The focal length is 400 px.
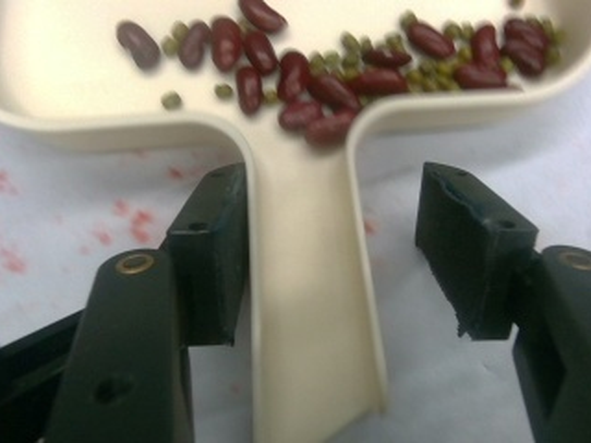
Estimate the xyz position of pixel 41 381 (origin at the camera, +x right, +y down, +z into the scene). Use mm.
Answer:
(-35, 22, 56)

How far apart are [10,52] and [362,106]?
94mm

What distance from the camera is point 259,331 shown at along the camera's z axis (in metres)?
0.091

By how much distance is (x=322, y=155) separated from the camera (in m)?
0.103

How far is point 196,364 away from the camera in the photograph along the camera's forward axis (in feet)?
0.325

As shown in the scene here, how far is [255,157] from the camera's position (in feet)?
0.337

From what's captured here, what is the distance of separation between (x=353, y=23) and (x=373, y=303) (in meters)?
0.086

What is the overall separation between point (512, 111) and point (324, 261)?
0.071 metres

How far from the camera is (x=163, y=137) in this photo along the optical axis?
0.324 feet

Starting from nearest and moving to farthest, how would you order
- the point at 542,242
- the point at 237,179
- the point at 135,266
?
the point at 135,266
the point at 237,179
the point at 542,242

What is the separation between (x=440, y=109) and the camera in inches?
3.88

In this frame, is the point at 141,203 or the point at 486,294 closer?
the point at 486,294

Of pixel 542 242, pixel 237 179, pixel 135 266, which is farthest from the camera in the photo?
pixel 542 242

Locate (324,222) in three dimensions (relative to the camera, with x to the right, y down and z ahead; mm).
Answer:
(7, 0, 99)

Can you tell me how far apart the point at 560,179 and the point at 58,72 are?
0.466 feet

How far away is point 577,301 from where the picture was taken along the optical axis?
5.8 centimetres

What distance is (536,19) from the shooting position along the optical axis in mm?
121

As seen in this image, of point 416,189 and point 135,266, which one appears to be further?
point 416,189

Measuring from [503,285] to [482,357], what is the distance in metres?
0.037

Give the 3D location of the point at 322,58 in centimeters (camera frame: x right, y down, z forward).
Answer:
(0.8, -4.8, 11.7)

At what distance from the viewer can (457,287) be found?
0.081 m

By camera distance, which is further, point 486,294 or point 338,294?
point 338,294

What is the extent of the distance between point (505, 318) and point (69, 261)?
0.342 feet
